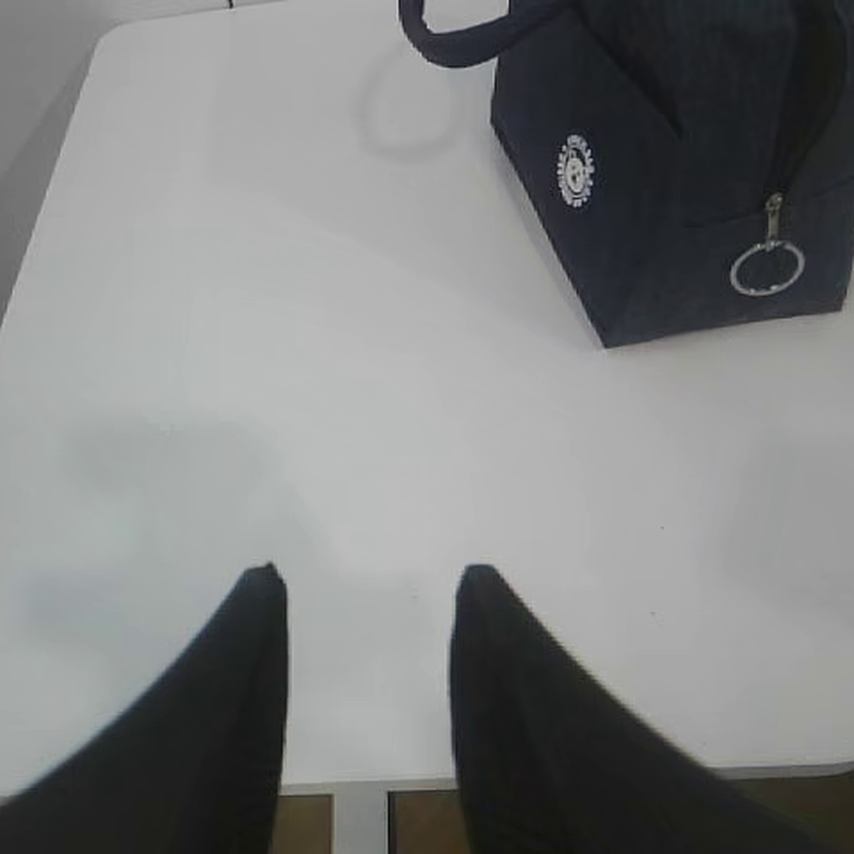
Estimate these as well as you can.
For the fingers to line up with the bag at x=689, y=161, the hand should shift 12.9cm to the right.
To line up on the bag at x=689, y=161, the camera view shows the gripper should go up.
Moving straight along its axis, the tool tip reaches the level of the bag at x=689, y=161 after 26.0cm.
